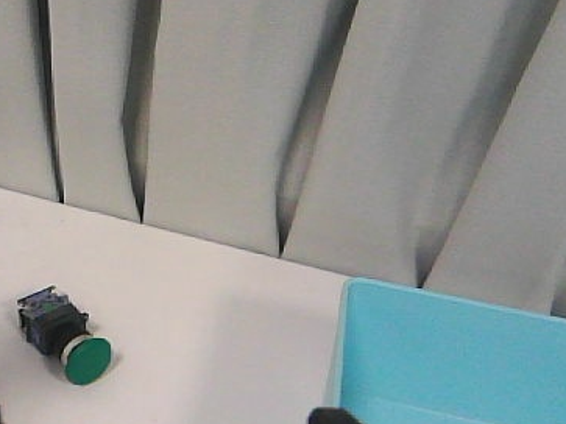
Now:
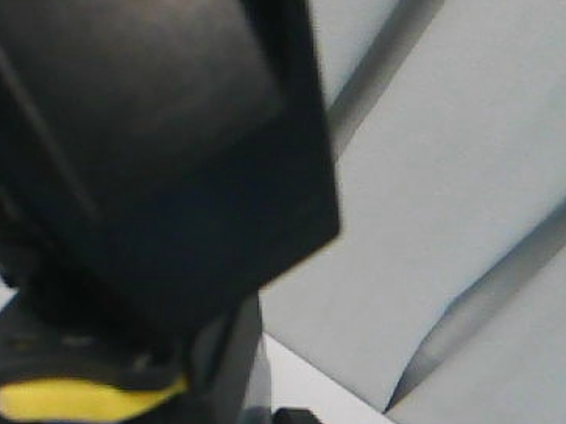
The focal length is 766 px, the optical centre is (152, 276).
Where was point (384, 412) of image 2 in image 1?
[279, 256]
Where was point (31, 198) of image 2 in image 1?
moved
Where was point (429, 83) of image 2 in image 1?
out of view
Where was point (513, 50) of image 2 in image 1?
out of view
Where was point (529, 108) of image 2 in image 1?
out of view
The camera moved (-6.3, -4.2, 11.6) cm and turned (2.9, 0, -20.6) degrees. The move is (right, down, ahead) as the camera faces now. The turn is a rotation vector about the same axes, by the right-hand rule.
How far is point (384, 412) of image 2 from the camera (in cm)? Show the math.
Same point in image 1: (279, 256)
Lens distortion: small
With the camera's turn undone = (279, 256) rotated by (-2.9, 0, 20.6) degrees = (271, 340)
Shift in x = 271 − 384 = -113 px
Pixels from centre = 271 − 152 = 119 px
Depth = (focal length × move right − pixels from centre × move ahead) / shift = (766 × (-6.3) − 119 × 11.6) / (-113) = (-4825.8 − 1380.4) / (-113) = -6206.2 / (-113) = 54.9 cm
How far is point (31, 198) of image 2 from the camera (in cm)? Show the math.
Same point in image 1: it moved, so can't triangulate
Estimated depth ≈ 6.0 cm
